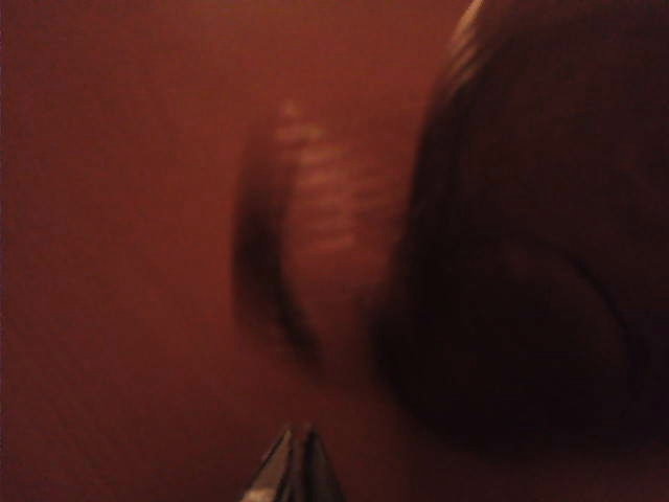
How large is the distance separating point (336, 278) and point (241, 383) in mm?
42

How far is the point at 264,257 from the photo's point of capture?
0.148 meters

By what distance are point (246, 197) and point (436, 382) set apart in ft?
0.274

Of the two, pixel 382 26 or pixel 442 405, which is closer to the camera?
pixel 442 405

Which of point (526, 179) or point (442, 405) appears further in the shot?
point (526, 179)

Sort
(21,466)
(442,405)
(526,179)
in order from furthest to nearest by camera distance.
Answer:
(526,179)
(442,405)
(21,466)

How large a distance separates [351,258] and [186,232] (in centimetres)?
5.2

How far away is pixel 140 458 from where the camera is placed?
0.119 meters

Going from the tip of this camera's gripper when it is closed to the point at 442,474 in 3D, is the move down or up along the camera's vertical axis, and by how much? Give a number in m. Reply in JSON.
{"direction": "down", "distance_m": 0.023}

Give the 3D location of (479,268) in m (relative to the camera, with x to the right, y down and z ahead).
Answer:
(0.045, 0.005, 0.158)

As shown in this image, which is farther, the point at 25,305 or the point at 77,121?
the point at 77,121

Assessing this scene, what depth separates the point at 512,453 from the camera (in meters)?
0.136

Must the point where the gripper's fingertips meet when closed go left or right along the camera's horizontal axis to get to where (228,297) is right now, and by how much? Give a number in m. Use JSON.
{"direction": "left", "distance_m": 0.025}

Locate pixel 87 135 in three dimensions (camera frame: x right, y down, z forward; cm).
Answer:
(-8.3, -3.8, 15.5)

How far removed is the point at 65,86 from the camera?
16.2 centimetres

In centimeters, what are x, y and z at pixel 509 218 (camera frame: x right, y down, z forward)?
(5.8, -1.2, 16.7)

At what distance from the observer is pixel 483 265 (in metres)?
0.158

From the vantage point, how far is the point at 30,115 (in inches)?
6.07

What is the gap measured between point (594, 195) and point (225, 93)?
0.139 meters

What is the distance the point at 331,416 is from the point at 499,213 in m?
0.090

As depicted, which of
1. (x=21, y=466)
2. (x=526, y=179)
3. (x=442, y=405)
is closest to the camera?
(x=21, y=466)

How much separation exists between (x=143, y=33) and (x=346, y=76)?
3.05 inches

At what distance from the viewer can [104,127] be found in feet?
0.518

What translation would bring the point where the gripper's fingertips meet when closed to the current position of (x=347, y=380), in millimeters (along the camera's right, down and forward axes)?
(10, -1, 42)

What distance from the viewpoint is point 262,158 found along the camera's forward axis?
163 mm

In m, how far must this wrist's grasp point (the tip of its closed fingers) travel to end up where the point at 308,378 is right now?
0.040

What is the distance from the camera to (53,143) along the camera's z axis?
0.497ft
